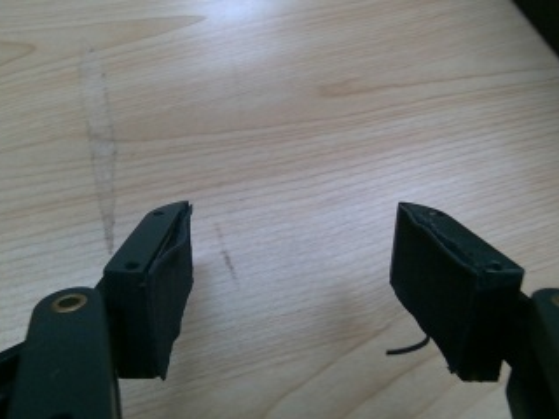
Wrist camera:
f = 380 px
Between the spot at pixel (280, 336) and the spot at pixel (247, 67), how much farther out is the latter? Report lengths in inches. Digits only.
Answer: 1.6
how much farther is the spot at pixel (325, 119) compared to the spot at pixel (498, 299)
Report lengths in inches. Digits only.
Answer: 3.3
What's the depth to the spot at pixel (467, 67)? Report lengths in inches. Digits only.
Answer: 6.8
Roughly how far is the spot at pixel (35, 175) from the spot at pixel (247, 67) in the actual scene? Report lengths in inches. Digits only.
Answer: 3.6
